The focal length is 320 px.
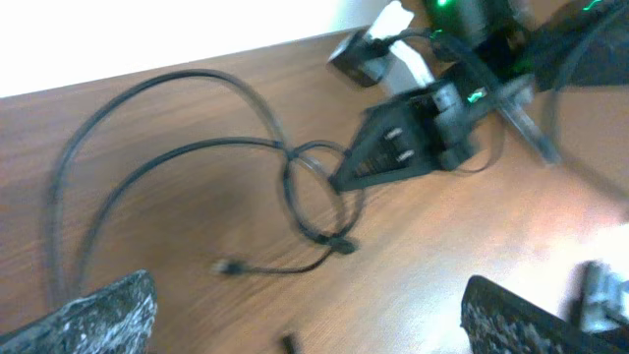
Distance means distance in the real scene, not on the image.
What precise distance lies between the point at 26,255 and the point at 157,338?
15.7 cm

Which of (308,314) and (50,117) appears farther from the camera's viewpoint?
(50,117)

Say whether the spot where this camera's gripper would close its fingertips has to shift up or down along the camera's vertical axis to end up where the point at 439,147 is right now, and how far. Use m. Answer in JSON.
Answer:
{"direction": "up", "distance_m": 0.058}

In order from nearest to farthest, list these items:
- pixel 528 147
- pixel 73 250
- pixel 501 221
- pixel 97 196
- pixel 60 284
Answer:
pixel 60 284
pixel 73 250
pixel 97 196
pixel 501 221
pixel 528 147

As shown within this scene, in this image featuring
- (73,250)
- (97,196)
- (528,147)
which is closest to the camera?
(73,250)

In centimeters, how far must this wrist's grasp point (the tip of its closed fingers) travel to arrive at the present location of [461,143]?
19.8

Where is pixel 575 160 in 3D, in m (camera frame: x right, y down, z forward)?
(0.659, -0.043, 0.799)

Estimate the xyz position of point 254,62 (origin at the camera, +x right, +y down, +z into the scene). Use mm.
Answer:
(-124, -235, 649)

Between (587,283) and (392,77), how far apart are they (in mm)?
528

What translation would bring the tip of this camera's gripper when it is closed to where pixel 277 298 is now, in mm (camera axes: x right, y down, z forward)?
(-41, 102, 264)

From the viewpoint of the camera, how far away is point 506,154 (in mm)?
716

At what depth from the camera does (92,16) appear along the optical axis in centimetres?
42.8

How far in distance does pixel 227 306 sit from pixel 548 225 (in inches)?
23.39

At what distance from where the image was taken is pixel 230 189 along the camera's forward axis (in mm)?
434

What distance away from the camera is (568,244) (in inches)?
22.72

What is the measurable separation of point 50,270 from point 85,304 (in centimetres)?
32.5

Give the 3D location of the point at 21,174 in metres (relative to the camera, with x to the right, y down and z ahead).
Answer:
(-0.336, -0.004, 0.361)

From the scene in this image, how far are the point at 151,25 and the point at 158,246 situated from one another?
13.88 inches

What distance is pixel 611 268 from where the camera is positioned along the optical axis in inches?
21.31

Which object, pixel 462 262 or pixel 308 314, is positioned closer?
pixel 308 314

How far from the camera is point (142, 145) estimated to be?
437 mm

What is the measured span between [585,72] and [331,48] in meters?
0.624

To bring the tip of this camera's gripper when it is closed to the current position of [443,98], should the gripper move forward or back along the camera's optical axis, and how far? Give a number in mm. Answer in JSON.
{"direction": "forward", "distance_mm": 139}

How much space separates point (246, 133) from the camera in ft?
1.679

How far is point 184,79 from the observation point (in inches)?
21.67

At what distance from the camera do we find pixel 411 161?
0.879 ft

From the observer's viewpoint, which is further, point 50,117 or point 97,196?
point 50,117
